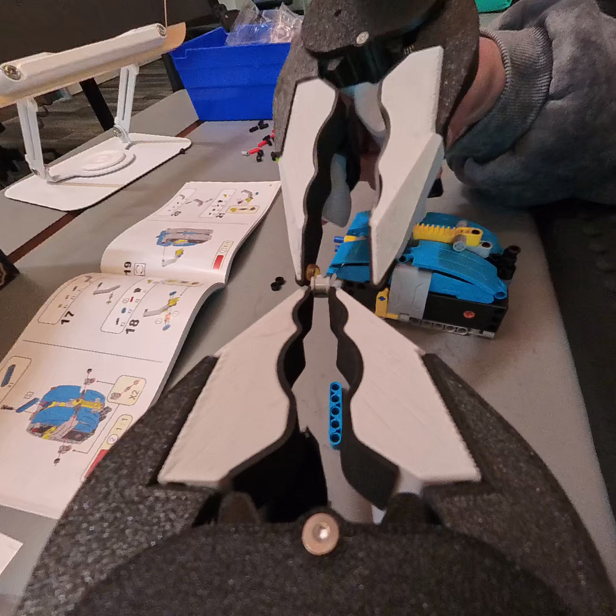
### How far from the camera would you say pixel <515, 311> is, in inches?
Somewhere near 9.1in.

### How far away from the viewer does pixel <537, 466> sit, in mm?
Approximately 62mm.

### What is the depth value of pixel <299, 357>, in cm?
Estimated at 10.7cm.

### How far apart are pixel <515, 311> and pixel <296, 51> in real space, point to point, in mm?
214mm or so.

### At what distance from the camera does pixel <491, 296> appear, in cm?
I'd estimate 19.3cm.

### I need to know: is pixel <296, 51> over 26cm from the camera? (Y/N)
N

